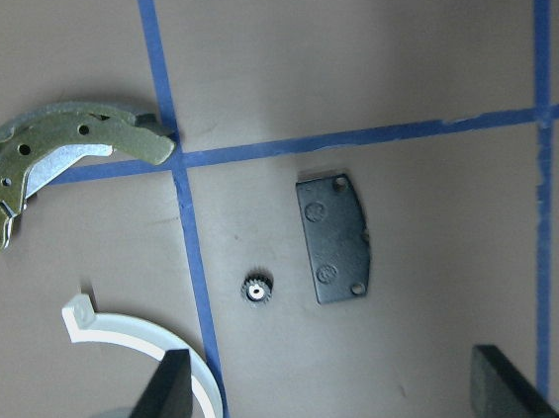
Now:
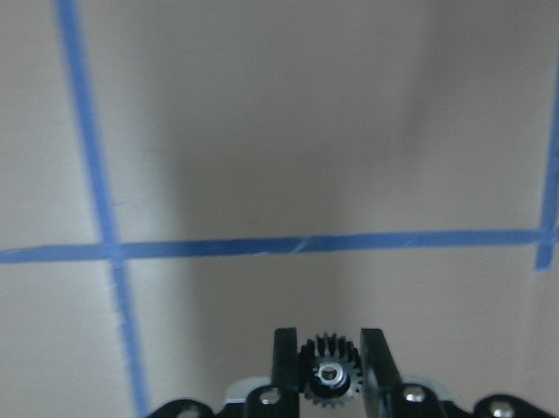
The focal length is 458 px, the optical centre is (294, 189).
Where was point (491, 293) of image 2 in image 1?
out of view
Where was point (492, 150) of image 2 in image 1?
out of view
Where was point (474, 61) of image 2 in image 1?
out of view
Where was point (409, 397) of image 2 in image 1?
on the gripper
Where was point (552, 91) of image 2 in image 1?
out of view
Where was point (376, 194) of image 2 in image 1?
out of view
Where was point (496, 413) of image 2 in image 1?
on the gripper
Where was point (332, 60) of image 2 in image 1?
out of view
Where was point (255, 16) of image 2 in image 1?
out of view
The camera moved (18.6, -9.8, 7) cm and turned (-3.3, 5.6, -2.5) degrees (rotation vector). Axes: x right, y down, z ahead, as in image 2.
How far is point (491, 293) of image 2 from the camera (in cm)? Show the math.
Match in image 1: out of view, so can't triangulate
Depth by eye ≈ 28.6 cm
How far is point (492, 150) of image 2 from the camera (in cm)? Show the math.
Match in image 1: out of view, so can't triangulate
Depth by eye ≈ 25.9 cm
